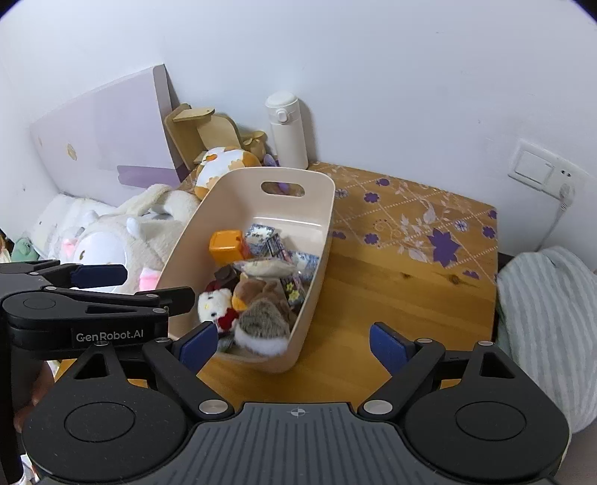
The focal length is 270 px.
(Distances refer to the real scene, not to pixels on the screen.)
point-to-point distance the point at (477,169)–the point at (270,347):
47.5 cm.
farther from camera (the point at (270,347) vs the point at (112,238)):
The point at (112,238).
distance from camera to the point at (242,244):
39.6 cm.
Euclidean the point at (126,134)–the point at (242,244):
63.7 cm.
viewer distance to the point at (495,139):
34.6 cm.
